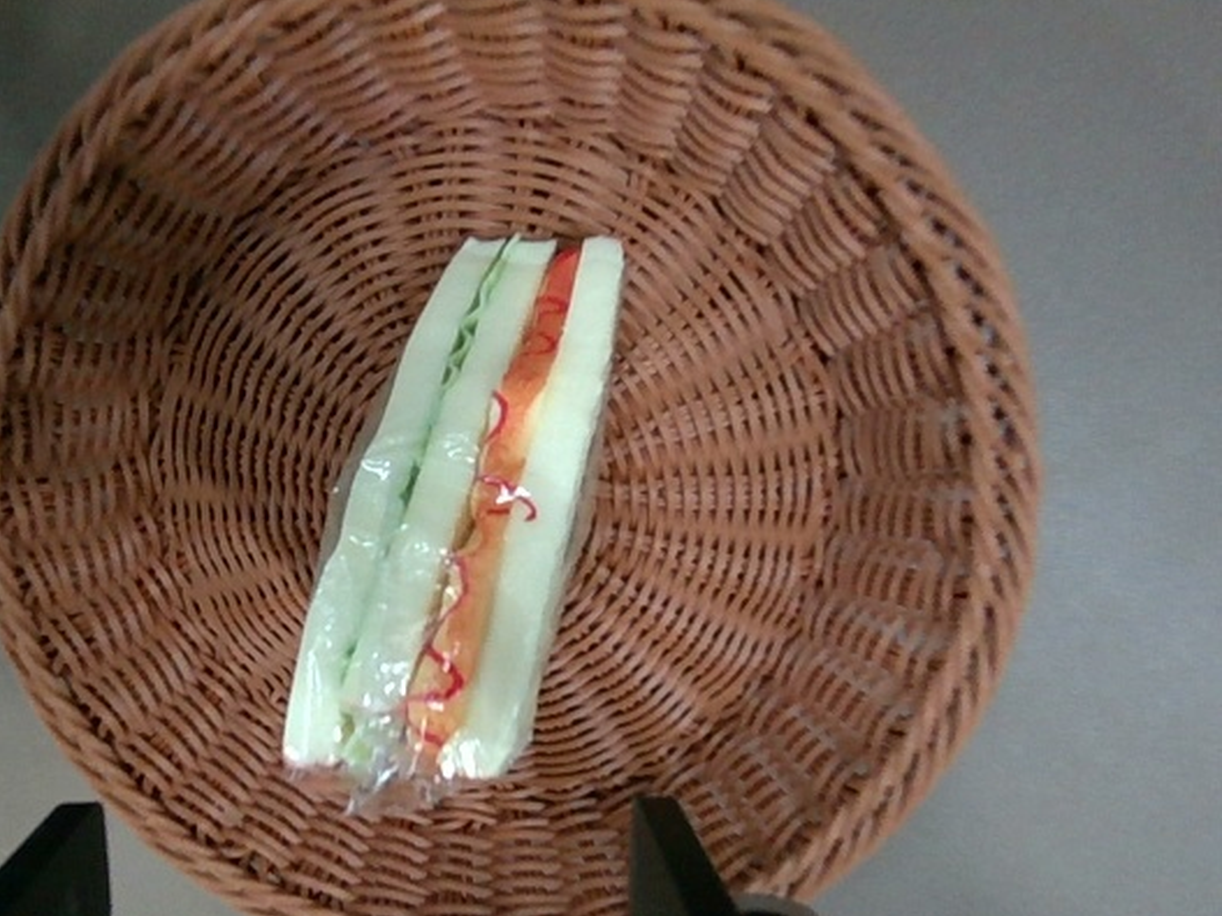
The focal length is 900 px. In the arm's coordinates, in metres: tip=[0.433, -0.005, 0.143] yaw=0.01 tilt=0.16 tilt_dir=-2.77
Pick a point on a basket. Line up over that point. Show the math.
Basket: at (156, 272)
Spot straight below the gripper: (434, 765)
Gap right in the picture ≈ -0.102 m
Gap up in the picture ≈ 0.100 m
Picture right, in the arm's axes = (cos(yaw), sin(yaw)) = (cos(0.01), sin(0.01)) = (1.000, 0.010)
Picture up, in the arm's axes = (-sin(yaw), cos(yaw)) = (-0.010, 1.000)
Move = gap right * picture right + gap up * picture up = -0.102 * (1.000, 0.010) + 0.100 * (-0.010, 1.000) = (-0.103, 0.099) m
Target = tip + move = (0.433, -0.005) + (-0.103, 0.099) = (0.330, 0.094) m
Length of the move = sqrt((-0.103)^2 + 0.099^2) = 0.143 m
Lined up before moving (within 0.02 m)? 0.143 >= 0.02, so no
